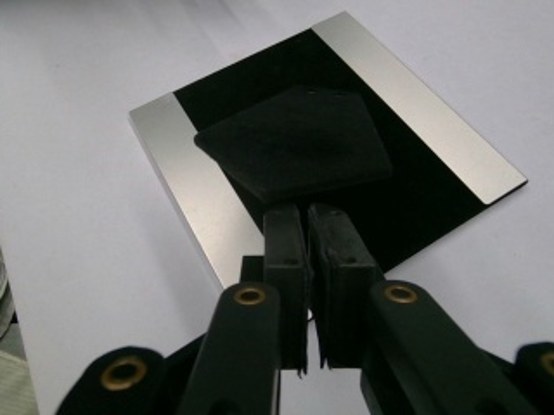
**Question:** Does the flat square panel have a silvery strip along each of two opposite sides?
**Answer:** Yes, it does

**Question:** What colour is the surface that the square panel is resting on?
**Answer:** White

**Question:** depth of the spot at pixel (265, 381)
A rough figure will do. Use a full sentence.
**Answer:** From where the picture was taken, the spot at pixel (265, 381) is about 5 cm away.

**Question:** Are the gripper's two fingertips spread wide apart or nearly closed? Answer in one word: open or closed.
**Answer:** Closed

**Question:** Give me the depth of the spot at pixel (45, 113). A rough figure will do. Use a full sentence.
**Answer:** In camera coordinates, the spot at pixel (45, 113) has a depth of 23 cm.

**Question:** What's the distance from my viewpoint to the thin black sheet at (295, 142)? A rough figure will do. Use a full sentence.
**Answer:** The depth of the thin black sheet at (295, 142) is 21 cm.

